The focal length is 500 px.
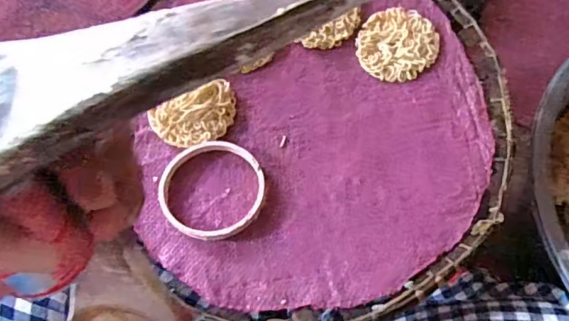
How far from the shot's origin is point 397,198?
43.6 cm

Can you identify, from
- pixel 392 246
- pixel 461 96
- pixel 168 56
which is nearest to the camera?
pixel 168 56

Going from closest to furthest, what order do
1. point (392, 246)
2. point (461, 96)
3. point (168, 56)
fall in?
point (168, 56), point (392, 246), point (461, 96)

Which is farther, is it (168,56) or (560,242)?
(560,242)

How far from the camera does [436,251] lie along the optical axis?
1.350 ft

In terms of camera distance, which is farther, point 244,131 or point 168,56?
point 244,131

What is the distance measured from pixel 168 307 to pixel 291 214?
19.8 cm

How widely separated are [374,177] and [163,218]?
0.616 ft

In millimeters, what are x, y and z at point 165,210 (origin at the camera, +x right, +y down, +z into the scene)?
(-101, 43, 437)

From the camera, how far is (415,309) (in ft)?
1.54

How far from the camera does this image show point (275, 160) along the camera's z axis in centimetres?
45.6

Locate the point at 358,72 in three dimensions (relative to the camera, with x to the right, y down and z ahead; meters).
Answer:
(0.071, -0.085, 0.483)

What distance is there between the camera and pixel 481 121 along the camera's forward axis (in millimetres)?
449

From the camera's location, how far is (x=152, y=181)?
0.46 m

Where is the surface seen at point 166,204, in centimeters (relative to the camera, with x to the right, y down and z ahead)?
(-10.0, 3.8, 43.9)

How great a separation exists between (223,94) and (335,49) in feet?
0.39

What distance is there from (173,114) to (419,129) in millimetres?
224

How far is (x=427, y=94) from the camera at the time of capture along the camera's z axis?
46.8cm

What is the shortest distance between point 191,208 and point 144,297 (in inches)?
7.91

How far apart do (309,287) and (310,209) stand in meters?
0.07

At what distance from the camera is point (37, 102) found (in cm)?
14.7

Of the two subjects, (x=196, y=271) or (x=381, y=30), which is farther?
(x=381, y=30)

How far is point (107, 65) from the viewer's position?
152mm
